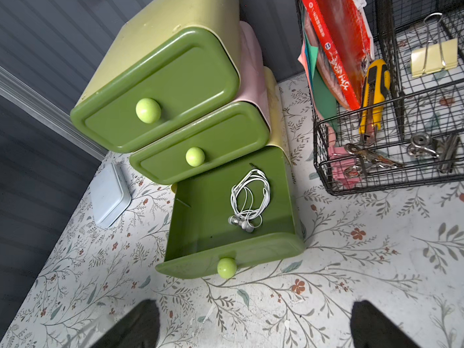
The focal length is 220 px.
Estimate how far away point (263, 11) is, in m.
0.42
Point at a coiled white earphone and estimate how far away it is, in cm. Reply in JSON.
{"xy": [243, 215], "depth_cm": 33.4}
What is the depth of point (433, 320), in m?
0.20
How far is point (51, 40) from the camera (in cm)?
50.2
